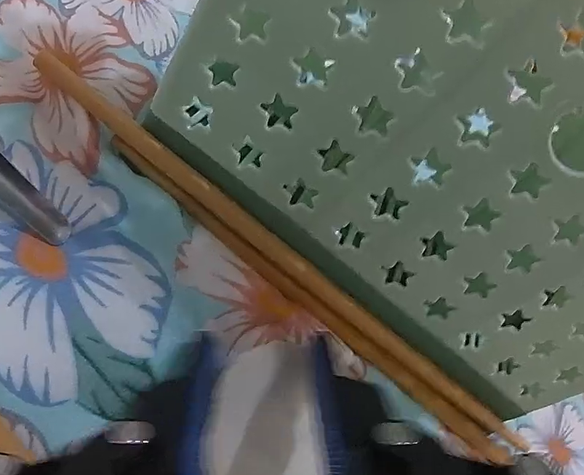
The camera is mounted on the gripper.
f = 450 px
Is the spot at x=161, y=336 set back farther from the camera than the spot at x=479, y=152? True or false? True.
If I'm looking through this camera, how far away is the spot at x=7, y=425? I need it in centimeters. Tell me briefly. 7.0 centimetres or so.
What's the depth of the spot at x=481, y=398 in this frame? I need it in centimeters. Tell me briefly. Approximately 12.6 centimetres.
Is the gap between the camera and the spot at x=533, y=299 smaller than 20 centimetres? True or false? True.
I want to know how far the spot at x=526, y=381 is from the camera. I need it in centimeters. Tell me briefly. It's about 11.1 centimetres away.
